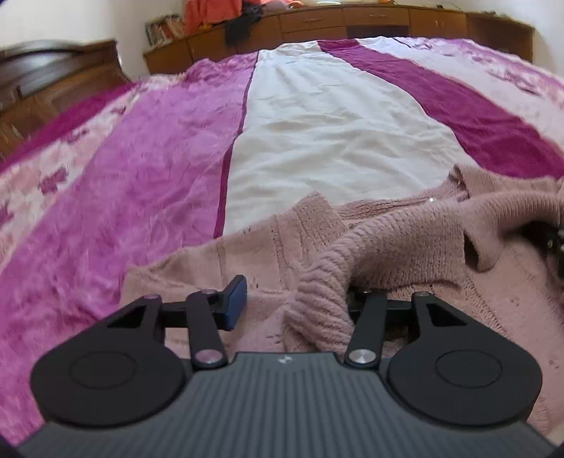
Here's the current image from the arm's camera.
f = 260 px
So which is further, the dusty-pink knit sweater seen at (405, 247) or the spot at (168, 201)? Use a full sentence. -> Between the spot at (168, 201) and the dusty-pink knit sweater seen at (405, 247), the one that lies farther from the camera is the spot at (168, 201).
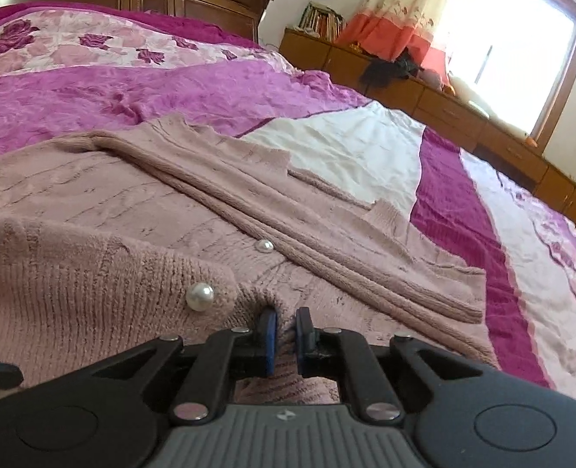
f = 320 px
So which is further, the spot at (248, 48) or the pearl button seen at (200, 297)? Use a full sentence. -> Between the pearl button seen at (200, 297) and the spot at (248, 48), the one that lies farther from the camera is the spot at (248, 48).
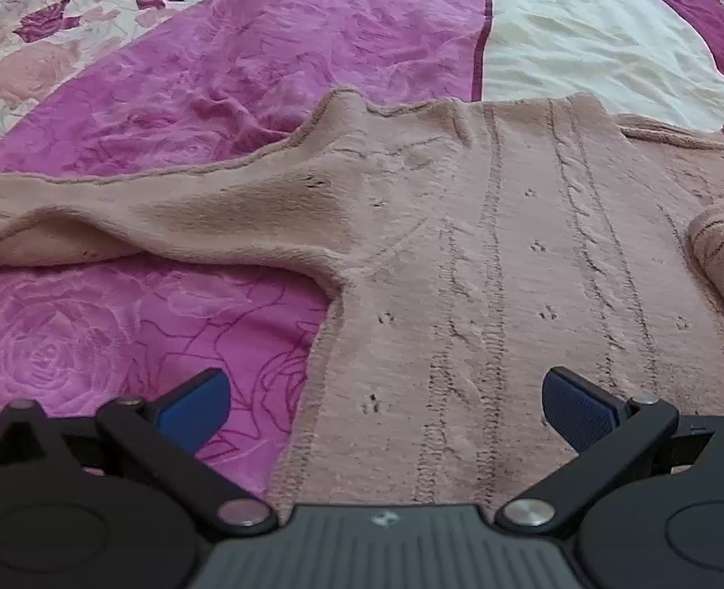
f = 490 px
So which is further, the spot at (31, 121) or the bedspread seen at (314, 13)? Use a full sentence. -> Between the bedspread seen at (314, 13) and the spot at (31, 121), the one that lies farther from the camera is the bedspread seen at (314, 13).
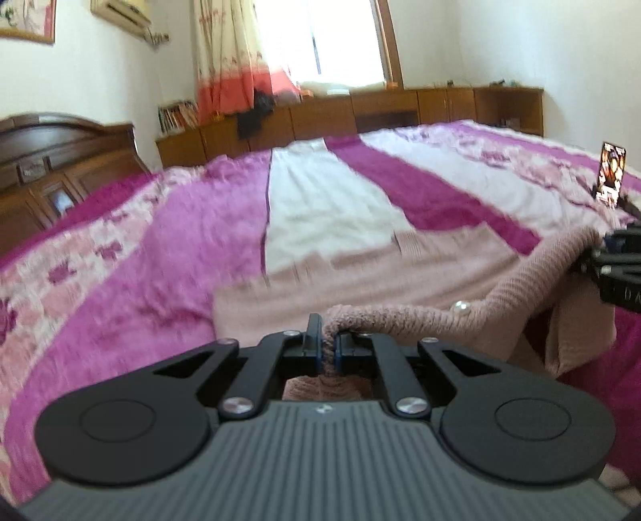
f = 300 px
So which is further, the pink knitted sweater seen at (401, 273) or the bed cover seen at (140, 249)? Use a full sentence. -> Between the bed cover seen at (140, 249) and the pink knitted sweater seen at (401, 273), the one that lies farther from the camera is the bed cover.
